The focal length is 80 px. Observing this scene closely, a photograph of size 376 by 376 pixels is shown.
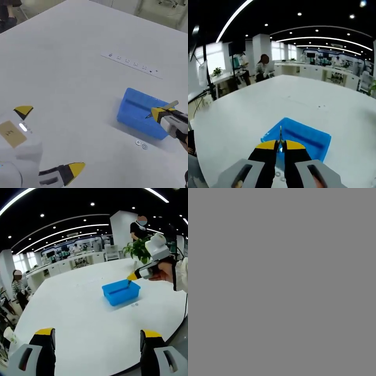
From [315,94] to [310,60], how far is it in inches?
201.92

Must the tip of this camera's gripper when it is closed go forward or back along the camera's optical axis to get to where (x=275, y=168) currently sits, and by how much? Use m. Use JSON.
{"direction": "forward", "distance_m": 0.031}

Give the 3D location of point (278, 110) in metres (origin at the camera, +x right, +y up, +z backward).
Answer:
(-0.018, -0.083, -0.397)

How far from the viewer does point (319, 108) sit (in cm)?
39.8

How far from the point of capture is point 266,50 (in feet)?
12.54

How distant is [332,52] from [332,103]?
18.359 ft

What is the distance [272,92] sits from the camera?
0.60 meters

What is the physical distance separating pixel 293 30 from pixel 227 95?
14.400ft

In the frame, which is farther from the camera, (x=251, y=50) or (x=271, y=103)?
(x=251, y=50)

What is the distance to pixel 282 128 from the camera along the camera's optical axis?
0.892 ft

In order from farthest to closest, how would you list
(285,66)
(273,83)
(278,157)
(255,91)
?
(285,66) > (273,83) > (255,91) > (278,157)

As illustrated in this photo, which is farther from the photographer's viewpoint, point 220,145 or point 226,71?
point 226,71

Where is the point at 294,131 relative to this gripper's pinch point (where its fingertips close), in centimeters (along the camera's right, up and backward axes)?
(4.4, -5.7, -14.0)

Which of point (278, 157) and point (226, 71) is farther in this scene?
point (226, 71)

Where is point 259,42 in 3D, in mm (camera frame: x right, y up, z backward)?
(-1053, 2529, -3328)

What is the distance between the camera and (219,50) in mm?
2742

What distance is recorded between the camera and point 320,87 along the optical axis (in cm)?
69.9

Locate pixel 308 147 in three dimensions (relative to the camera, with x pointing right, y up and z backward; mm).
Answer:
(82, -164, -207)

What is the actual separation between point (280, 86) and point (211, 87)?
0.69 metres

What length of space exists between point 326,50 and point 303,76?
3.96 meters

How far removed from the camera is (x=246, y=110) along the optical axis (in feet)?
1.32

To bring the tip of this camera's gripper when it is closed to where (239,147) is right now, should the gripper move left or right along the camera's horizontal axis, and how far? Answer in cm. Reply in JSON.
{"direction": "left", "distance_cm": 14.2}

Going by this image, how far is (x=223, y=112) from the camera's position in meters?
0.38

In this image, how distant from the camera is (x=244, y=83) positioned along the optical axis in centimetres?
229.3

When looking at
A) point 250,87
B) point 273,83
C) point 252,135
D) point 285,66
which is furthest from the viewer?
point 285,66

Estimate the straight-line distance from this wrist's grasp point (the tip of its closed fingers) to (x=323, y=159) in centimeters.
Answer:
12.1

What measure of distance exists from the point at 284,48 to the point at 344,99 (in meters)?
6.24
